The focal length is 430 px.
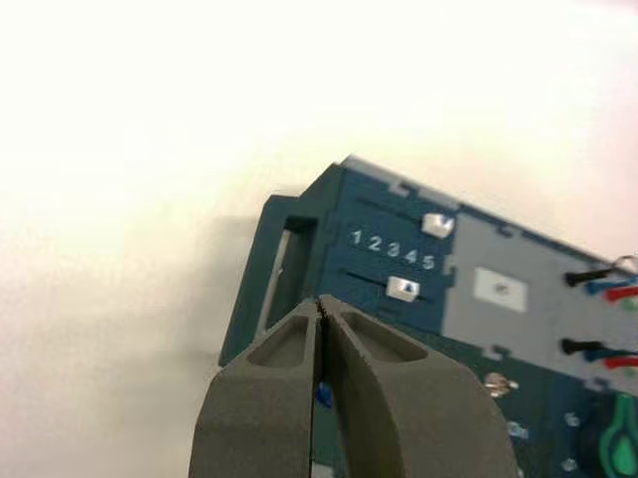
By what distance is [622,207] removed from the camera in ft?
1.792

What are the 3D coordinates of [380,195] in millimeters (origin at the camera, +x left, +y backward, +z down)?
(-46, -331, -33)

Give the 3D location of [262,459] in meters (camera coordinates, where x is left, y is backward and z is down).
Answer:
(0.009, -0.069, 0.036)

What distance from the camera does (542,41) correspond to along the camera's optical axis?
56.6cm

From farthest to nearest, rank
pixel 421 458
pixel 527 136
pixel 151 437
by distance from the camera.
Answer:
pixel 527 136 > pixel 151 437 > pixel 421 458

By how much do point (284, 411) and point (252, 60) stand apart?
39.1 centimetres

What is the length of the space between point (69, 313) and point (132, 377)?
0.214ft

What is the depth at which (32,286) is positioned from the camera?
0.294 m

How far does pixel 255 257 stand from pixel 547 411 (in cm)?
25.4

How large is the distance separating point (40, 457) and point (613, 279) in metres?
0.473

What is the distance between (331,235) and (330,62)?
8.58 inches

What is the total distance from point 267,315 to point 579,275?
267 mm

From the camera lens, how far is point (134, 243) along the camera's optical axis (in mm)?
326

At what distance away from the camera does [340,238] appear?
31.0cm

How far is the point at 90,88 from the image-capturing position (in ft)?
1.120

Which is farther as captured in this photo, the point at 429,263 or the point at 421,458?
the point at 429,263

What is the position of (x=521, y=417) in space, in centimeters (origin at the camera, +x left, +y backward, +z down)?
(-15.1, -33.1, 13.4)

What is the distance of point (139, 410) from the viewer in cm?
30.2

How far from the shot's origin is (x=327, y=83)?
1.408ft

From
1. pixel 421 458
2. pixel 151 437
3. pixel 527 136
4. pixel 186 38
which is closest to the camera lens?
pixel 421 458

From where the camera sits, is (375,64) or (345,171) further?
(375,64)

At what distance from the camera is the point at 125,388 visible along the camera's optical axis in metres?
0.302
